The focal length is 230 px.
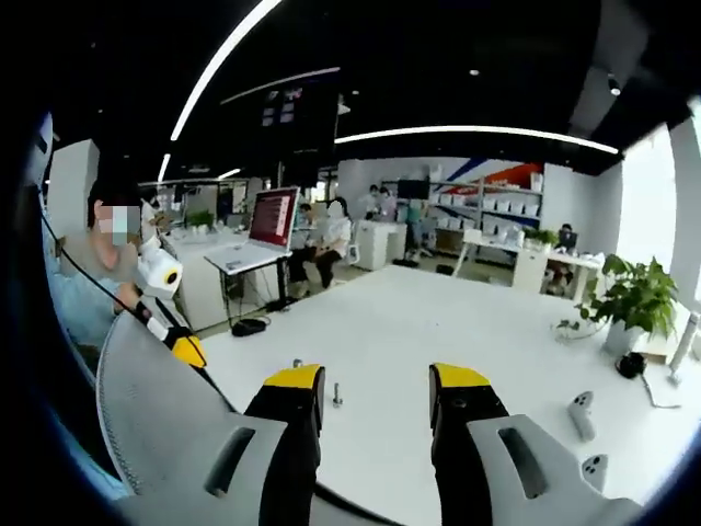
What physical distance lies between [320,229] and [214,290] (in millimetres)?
1497

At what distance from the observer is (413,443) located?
301 millimetres

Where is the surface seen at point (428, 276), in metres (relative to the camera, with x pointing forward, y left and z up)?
(1.283, -0.350, -0.080)

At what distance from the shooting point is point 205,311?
1.919 metres

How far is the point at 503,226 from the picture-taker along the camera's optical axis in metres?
4.795

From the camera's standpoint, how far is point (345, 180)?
563.7 cm

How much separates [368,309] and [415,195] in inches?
149.89

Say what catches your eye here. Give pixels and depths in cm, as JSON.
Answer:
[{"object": "monitor", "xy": [272, 215], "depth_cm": 90.2}]

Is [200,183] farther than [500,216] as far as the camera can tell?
No

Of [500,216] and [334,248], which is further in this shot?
[500,216]

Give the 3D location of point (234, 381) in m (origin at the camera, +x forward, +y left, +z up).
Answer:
(0.406, 0.296, -0.267)

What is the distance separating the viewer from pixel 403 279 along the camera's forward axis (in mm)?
1208

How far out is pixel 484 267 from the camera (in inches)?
186.01

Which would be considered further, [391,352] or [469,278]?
[469,278]

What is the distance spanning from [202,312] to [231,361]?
1.971 metres

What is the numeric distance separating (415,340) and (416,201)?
4105 mm

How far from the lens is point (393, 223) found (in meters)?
4.521

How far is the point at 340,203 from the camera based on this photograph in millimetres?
2973
